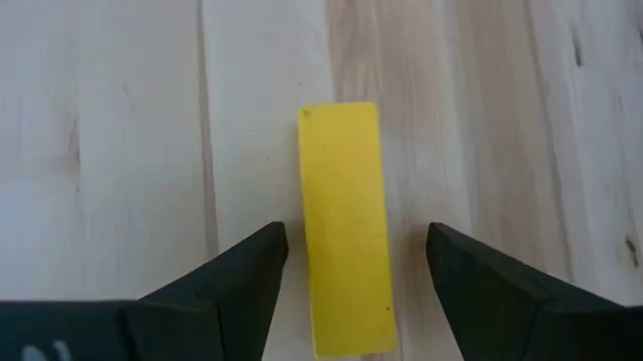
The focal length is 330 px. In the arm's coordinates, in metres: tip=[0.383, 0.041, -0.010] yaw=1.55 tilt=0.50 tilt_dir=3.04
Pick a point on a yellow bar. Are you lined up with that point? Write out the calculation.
Yellow bar: at (342, 202)
Where the gripper would land: (356, 237)
Error right in the image ≈ -0.006 m
Error up in the image ≈ 0.011 m
Image right, in the arm's axes = (cos(yaw), sin(yaw)) = (cos(1.55), sin(1.55)) = (0.021, 1.000)
Image up, in the arm's axes = (-sin(yaw), cos(yaw)) = (-1.000, 0.021)
Move = error right · image right + error up · image up = -0.006 · (0.021, 1.000) + 0.011 · (-1.000, 0.021) = (-0.011, -0.006) m
Target = tip + move = (0.383, 0.041) + (-0.011, -0.006) = (0.372, 0.035) m
Length of the move = √((-0.011)² + (-0.006)²) = 0.013 m
Lined up (within 0.02 m)? 0.013 < 0.02, so yes
